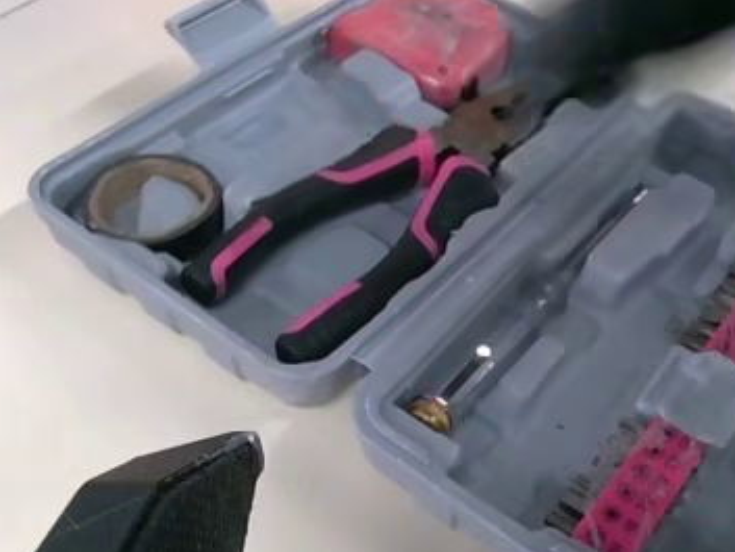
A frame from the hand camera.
The tape roll at (157, 201) has a width of 43 millimetres.
In camera coordinates, the tape roll at (157, 201) has a depth of 263 millimetres.
